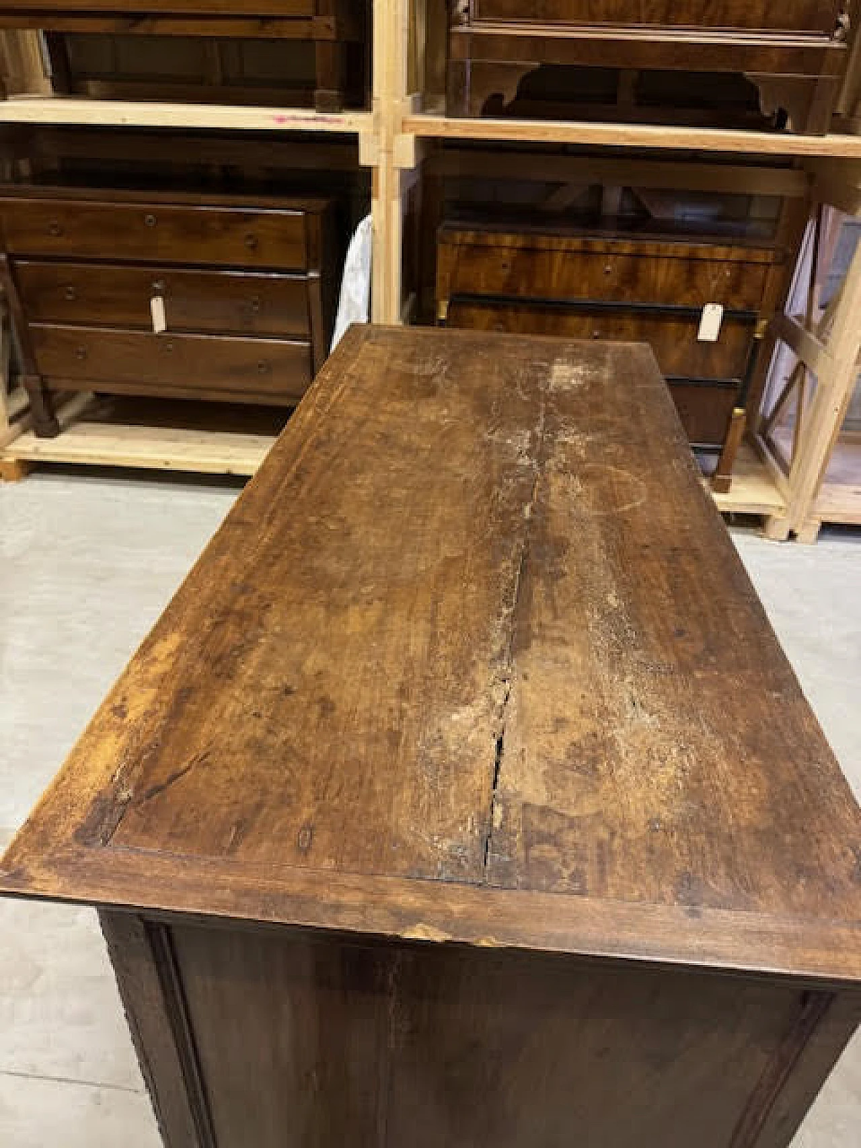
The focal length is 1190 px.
> Looking at this picture, how long is the mahogany cabinet at [622, 303]?
A: 3.5 ft
B: 7.6 ft
C: 1.6 ft
D: 16.3 ft
A
> camera to the white cloth distance pls
A: 25.6 ft
B: 12.7 ft
C: 6.3 ft
B
> What does the cabinet leg at [729, 452] measure lengthwise?
A: 1.0 ft
B: 0.2 ft
C: 0.3 ft
D: 0.6 ft
A
> How far is the mahogany cabinet at [622, 303] from where the picture was taken?
A: 40.8 ft
B: 22.7 ft
C: 12.7 ft
C
> In the actual world, the white cloth at [355, 282] is how far from the drawer front at [601, 277]?
A: 10.1 ft
B: 5.1 ft
C: 2.6 ft
D: 20.0 ft
C
